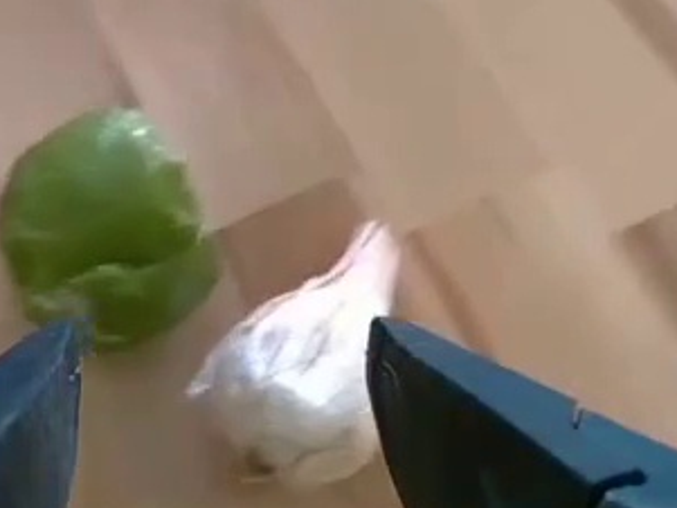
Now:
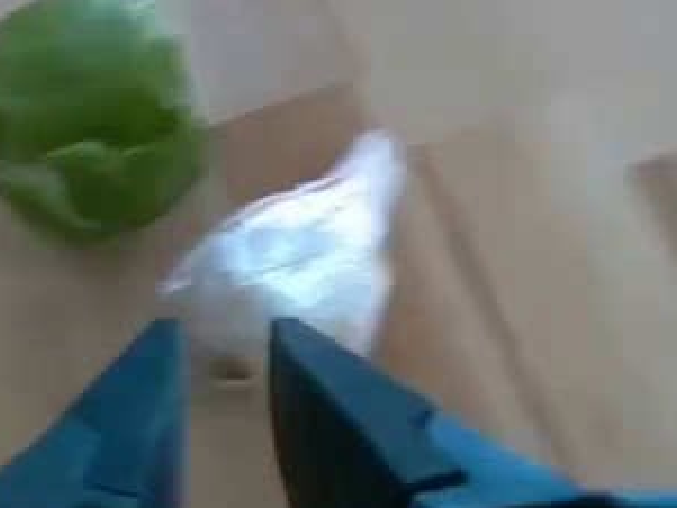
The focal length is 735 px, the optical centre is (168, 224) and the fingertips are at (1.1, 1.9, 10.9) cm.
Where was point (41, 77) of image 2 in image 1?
[61, 208]
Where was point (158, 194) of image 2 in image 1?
[175, 305]
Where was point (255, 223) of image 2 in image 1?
[266, 325]
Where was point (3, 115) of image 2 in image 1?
[28, 246]
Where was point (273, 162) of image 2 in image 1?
[278, 262]
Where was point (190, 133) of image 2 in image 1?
[199, 246]
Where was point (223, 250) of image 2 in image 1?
[238, 355]
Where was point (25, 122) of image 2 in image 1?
[49, 251]
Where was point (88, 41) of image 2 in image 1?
[101, 172]
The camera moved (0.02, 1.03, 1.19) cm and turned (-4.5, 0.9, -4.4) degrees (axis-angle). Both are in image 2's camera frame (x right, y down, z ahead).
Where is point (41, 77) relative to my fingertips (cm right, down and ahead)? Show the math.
In image 1: (61, 208)
Lens distortion: small
Without the rotation = (61, 208) rotated by (4.5, -0.9, 4.4) degrees = (52, 141)
Shift in y = 141 - 77 = 64 px
Pixels from centre = 141 - 224 = -83 px
Depth = (focal length * move down - pixels from centre * move ahead) / shift = (735 * 1.03 - (-83) * 1.19) / 64 = (757.05 - (-98.77)) / 64 = 855.82 / 64 = 13.4 cm
Right of the camera = (x - centre x) * depth / focal length = (41 - 168) * 13.4 / 735 = -2.3 cm
Down from the camera = (y - centre y) * depth / focal length = (77 - 224) * 13.4 / 735 = -2.7 cm
Offset = (right, down, depth) - fingertips = (-2.3, -2.7, 13.4) - (1.1, 1.9, 10.9) = (-3.4, -4.6, 2.5) cm
Between the fingers? no
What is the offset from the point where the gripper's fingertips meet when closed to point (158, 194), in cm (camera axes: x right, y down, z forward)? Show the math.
In image 1: (175, 305)
Lens distortion: small
Without the rotation = (175, 305) rotated by (4.5, -0.9, 4.4) degrees = (159, 247)
Shift in y = 247 - 194 = 53 px
Pixels from centre = 247 - 224 = 23 px
Depth = (focal length * move down - pixels from centre * move ahead) / shift = (735 * 1.03 - 23 * 1.19) / 53 = (757.05 - 27.37) / 53 = 729.68 / 53 = 13.8 cm
Right of the camera = (x - centre x) * depth / focal length = (158 - 168) * 13.8 / 735 = -0.2 cm
Down from the camera = (y - centre y) * depth / focal length = (194 - 224) * 13.8 / 735 = -0.6 cm
Offset = (right, down, depth) - fingertips = (-0.2, -0.6, 13.8) - (1.1, 1.9, 10.9) = (-1.3, -2.5, 2.9) cm
Between the fingers? no
